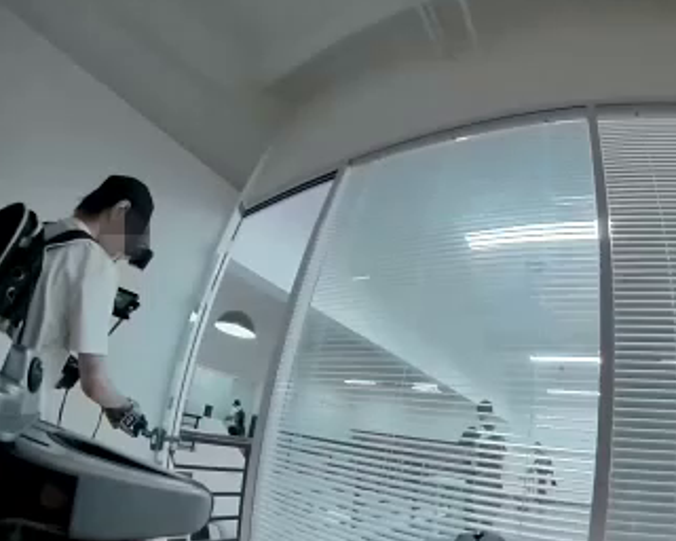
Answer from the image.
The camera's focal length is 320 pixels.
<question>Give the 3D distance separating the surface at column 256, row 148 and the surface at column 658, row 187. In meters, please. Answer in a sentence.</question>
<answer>The surface at column 256, row 148 and the surface at column 658, row 187 are 2.37m apart.</answer>
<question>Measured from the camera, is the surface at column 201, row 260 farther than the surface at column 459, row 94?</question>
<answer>Yes</answer>
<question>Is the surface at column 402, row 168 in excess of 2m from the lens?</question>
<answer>No</answer>
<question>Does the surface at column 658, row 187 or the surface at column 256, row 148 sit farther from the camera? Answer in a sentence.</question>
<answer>Ranking the surface at column 658, row 187 and the surface at column 256, row 148 by depth, the farther comes out as the surface at column 256, row 148.</answer>
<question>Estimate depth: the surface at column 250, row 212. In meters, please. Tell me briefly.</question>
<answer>The surface at column 250, row 212 sits 2.11m from the camera.</answer>
